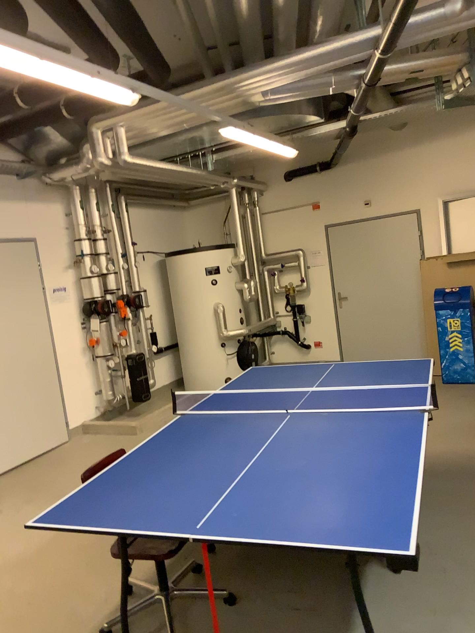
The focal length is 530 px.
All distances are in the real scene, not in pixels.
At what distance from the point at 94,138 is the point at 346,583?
3920 millimetres

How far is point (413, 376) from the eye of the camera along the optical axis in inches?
142

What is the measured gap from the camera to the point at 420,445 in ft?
7.82

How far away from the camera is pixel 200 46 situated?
4.57m

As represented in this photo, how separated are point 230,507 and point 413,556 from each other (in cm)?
68

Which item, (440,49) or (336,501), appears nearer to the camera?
(336,501)

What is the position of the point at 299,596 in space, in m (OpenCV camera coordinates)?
(0.31, 1.42, 2.60)

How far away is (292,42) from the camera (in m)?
4.06

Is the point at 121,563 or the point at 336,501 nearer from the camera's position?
the point at 336,501

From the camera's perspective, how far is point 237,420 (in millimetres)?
3039

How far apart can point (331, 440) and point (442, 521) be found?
1.08m

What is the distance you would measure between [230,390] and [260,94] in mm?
2301

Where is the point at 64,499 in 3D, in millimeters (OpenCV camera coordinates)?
(-759, 838, 2320)

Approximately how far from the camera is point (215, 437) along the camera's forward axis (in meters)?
2.82

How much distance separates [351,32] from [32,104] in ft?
7.80

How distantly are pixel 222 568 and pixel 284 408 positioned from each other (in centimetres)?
94

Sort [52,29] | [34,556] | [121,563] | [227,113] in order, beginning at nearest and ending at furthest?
[121,563]
[34,556]
[52,29]
[227,113]

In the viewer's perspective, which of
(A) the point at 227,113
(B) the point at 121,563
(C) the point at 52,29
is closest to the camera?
(B) the point at 121,563

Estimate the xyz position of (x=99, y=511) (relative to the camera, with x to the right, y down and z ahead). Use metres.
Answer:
(-0.55, 0.81, 2.11)

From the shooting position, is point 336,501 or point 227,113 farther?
point 227,113

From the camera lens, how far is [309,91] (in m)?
4.32

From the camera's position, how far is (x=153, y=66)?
4.52 m

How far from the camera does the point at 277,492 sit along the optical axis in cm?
208
